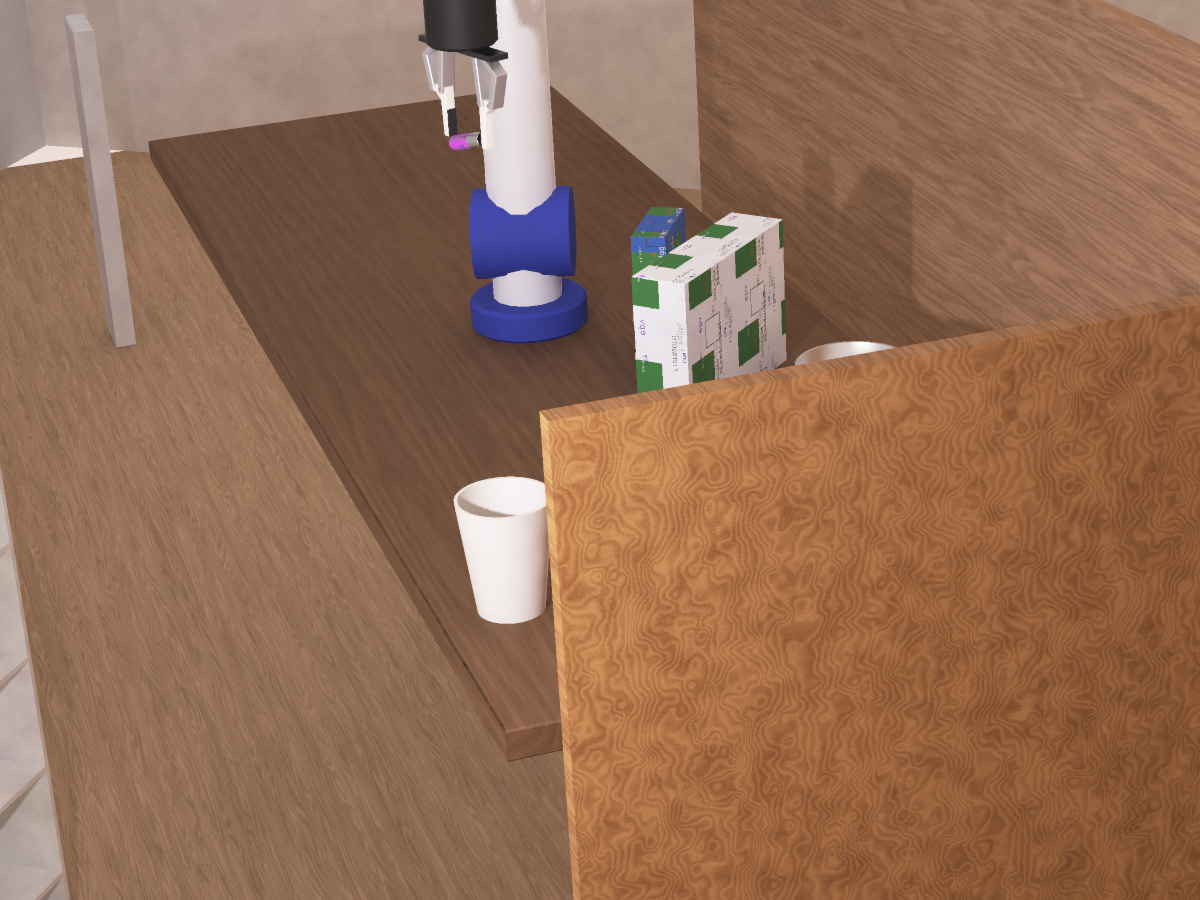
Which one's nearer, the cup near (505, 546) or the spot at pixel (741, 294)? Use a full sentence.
Measured from the camera, the closer of the cup near (505, 546) and the spot at pixel (741, 294) is the cup near (505, 546).

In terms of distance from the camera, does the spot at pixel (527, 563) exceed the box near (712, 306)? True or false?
false

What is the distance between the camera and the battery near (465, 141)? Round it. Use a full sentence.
The camera sees the battery near (465, 141) at a depth of 2.5 metres.

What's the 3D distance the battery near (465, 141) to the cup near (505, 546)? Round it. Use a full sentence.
distance from the battery near (465, 141) to the cup near (505, 546) is roughly 0.4 metres

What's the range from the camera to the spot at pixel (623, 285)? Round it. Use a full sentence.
The distance between the lens and the spot at pixel (623, 285) is 3.1 metres.

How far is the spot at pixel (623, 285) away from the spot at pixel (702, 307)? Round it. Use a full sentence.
The spot at pixel (702, 307) lies at a distance from the spot at pixel (623, 285) of about 0.4 metres.

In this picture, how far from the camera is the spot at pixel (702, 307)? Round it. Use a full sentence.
The spot at pixel (702, 307) appears at a camera distance of 2.7 metres.

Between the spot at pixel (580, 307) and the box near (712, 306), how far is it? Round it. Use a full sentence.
The estimated distance from the spot at pixel (580, 307) to the box near (712, 306) is 0.3 metres.

